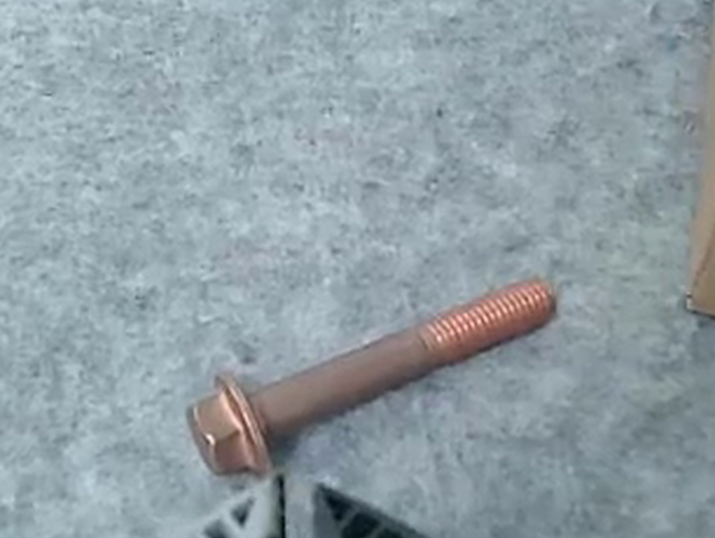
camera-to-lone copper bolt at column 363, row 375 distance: 18.5 cm
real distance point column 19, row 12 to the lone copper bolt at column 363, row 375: 12.6 cm
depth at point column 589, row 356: 19.5 cm
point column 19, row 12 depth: 24.8 cm
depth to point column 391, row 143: 22.5 cm
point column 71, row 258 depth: 20.9 cm
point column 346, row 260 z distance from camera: 20.8 cm
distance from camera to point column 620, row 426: 18.8 cm
